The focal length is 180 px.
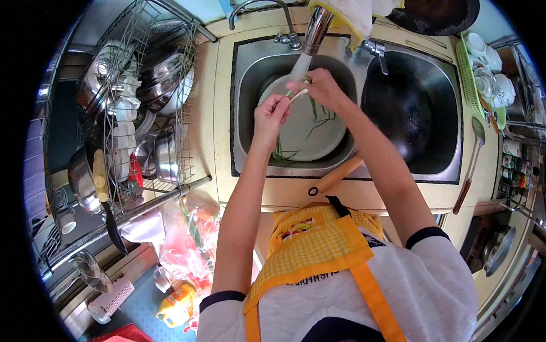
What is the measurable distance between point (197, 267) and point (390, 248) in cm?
55.0

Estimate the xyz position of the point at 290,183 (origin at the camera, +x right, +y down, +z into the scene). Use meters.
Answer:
(-0.001, 0.006, 0.481)

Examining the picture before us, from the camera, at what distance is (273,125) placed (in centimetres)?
31.9

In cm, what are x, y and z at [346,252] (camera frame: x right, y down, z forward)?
(6.8, 8.7, 19.5)

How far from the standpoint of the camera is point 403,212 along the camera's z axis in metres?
0.257

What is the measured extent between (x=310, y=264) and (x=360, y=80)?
460 millimetres

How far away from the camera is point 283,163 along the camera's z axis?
1.548 ft

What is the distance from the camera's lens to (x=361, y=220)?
1.219 ft

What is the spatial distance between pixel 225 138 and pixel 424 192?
633 mm

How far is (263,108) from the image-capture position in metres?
0.317

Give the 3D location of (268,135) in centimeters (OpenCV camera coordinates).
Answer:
(-4.1, -8.6, 32.3)

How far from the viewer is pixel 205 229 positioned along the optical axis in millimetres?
496

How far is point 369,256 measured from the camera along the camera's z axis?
0.578ft

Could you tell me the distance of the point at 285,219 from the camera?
16.75 inches

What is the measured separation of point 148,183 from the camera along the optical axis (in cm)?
43.6
